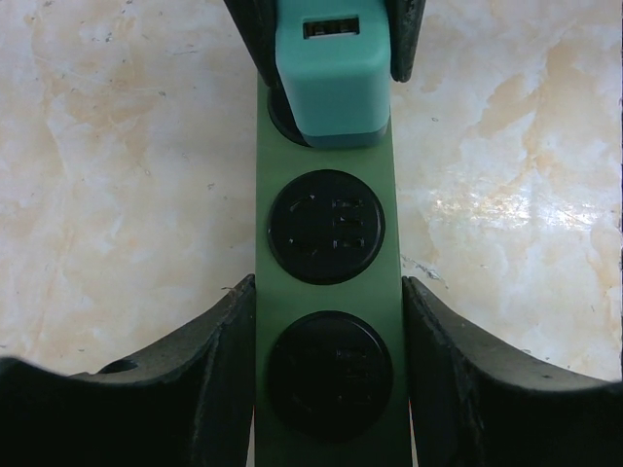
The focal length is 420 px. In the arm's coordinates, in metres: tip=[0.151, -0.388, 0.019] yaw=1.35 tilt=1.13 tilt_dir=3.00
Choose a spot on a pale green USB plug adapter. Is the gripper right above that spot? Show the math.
Pale green USB plug adapter: at (333, 53)
Where the gripper would land: (333, 288)
Offset right in the picture ≈ 0.013 m
Offset up in the picture ≈ 0.041 m
Picture right, in the arm's axes = (cos(yaw), sin(yaw)) = (cos(1.35), sin(1.35)) = (0.219, 0.976)
Picture up, in the arm's axes = (-sin(yaw), cos(yaw)) = (-0.976, 0.219)
Move = offset right * picture right + offset up * picture up = 0.013 * (0.219, 0.976) + 0.041 * (-0.976, 0.219) = (-0.037, 0.022) m
Target = tip + move = (0.151, -0.388) + (-0.037, 0.022) = (0.114, -0.366) m
Distance to move = sqrt((-0.037)^2 + 0.022^2) = 0.043 m
Lined up (within 0.02 m)? 0.043 >= 0.02, so no
